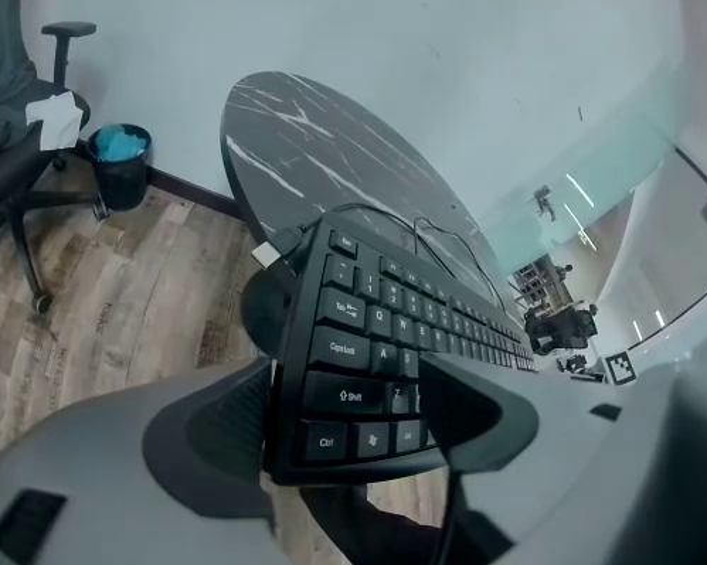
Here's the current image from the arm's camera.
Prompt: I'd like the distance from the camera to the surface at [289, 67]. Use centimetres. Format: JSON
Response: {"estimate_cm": 42.4}

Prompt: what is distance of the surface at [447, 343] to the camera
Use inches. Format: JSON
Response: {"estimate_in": 5.7}

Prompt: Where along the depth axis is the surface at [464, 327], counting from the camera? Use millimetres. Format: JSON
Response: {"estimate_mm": 160}

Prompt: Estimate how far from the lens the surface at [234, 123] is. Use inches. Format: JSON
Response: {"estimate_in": 5.8}

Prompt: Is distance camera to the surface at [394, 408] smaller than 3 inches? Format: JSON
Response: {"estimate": false}

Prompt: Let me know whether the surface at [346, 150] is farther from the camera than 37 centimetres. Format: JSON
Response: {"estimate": false}

